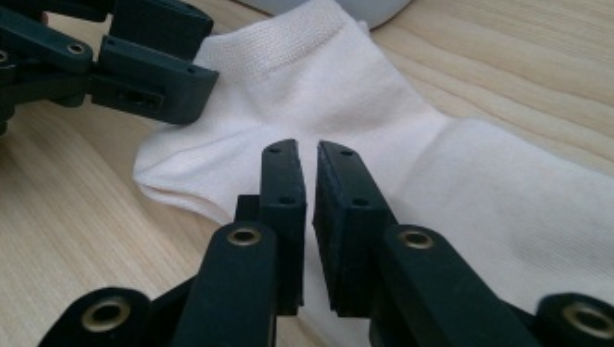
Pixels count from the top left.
[request] If I'm looking through this camera, how far away is the sock at x=401, y=182? (in cm) Return JSON.
[reply] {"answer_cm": 11.5}
[request] Looking at this photo, is the spot at pixel x=438, y=132 or the spot at pixel x=67, y=177 farther from where the picture was taken? Return JSON.
[reply] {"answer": "spot at pixel x=67, y=177"}
[request] Find the distance between the spot at pixel x=86, y=273 and the camera. (in cm) Return JSON.
[reply] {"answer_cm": 13.1}
[request] distance from camera to the spot at pixel x=310, y=240? (in cm) Return JSON.
[reply] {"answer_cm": 11.8}
[request] If I'm looking through this camera, how far away is the spot at pixel x=383, y=318? (in cm) Return JSON.
[reply] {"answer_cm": 7.2}
